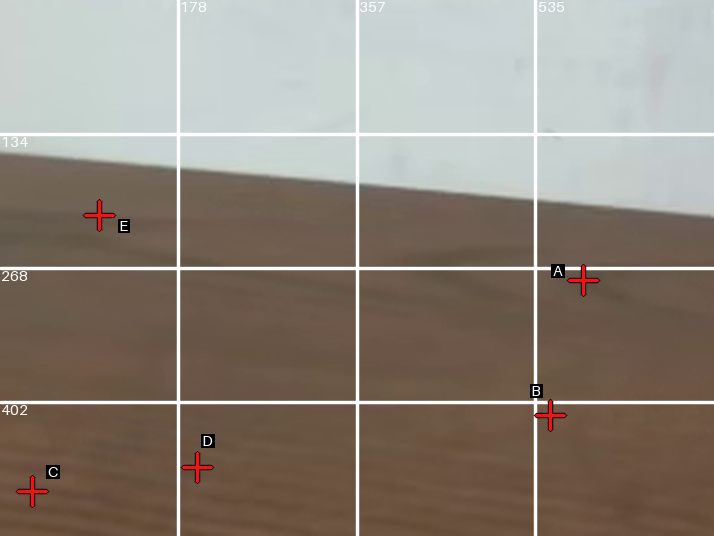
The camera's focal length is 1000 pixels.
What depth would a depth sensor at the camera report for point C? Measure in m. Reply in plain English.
Approximately 0.363 m.

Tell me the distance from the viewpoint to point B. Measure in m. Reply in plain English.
Estimated at 0.413 m.

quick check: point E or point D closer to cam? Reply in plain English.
It's point D.

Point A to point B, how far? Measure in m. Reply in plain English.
0.129 m

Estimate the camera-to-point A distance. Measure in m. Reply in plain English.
Maybe 0.522 m.

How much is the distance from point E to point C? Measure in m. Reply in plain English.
0.239 m

